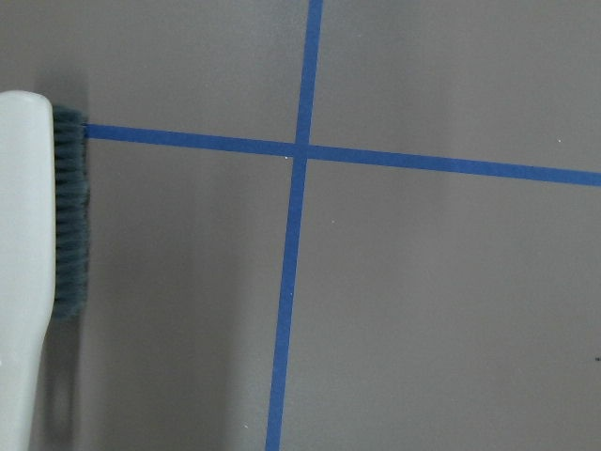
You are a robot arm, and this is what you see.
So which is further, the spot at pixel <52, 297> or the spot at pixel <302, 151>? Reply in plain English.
The spot at pixel <302, 151>, by depth.
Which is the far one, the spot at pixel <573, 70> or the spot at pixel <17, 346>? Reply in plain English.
The spot at pixel <573, 70> sits farther back.
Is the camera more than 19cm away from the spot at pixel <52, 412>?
yes
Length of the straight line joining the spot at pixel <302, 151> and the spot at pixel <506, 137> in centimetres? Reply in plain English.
Straight line: 14.9cm.
